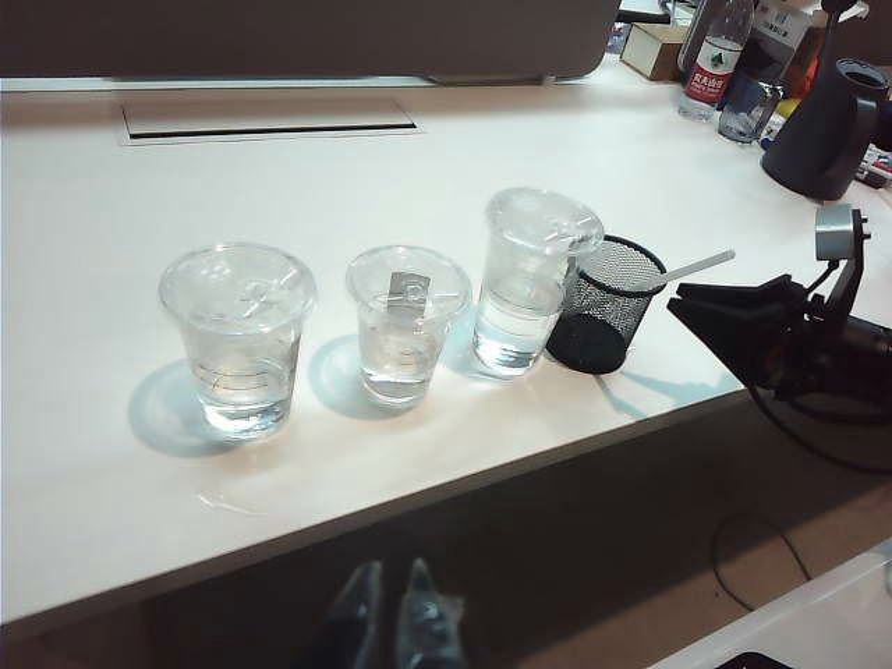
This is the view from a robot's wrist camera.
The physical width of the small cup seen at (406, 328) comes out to 78 mm.
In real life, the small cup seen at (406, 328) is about 120 mm long.
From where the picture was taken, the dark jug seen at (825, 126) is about 921 mm away.
